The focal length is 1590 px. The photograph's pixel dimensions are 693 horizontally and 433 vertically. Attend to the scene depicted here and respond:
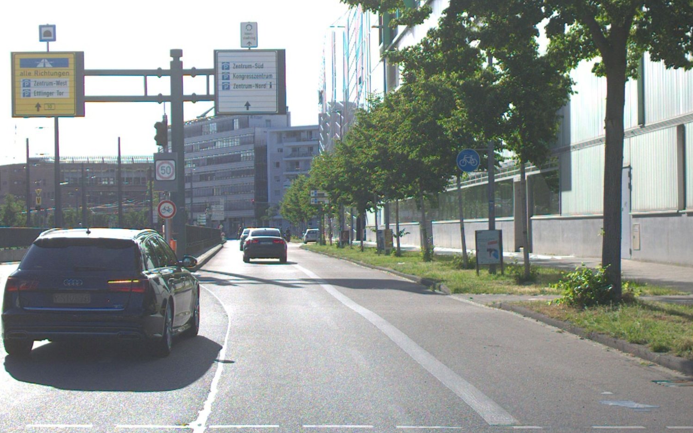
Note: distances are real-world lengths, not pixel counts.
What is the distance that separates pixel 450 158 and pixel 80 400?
3259 centimetres

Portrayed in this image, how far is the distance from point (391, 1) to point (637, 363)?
34.1 feet

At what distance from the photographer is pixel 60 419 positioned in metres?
12.7

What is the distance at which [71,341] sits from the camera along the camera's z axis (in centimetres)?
1639

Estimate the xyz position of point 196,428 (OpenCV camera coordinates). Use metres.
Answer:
(-1.16, 1.62, 12.27)

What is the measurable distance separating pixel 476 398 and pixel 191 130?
3661 centimetres

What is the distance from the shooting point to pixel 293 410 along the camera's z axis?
44.1 ft

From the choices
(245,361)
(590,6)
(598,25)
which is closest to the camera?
(245,361)

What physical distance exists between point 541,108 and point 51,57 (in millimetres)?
26465

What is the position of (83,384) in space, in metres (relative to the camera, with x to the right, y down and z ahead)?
(-2.52, 1.60, 15.22)

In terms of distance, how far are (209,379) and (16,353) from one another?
2472 millimetres

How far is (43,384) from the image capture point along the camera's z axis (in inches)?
598

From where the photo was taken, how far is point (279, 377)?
639 inches

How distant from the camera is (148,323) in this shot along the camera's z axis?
16456mm

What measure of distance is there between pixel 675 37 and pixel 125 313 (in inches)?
386

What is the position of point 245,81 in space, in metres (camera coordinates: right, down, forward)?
(-3.57, -4.76, 56.45)

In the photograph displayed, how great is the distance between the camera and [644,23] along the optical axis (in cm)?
2462

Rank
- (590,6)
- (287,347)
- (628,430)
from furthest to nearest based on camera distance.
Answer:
(590,6) > (287,347) > (628,430)

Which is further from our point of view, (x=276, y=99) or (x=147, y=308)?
(x=276, y=99)

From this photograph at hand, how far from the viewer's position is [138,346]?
16.7m

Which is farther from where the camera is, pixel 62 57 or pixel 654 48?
pixel 62 57

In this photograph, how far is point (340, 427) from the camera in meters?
12.4
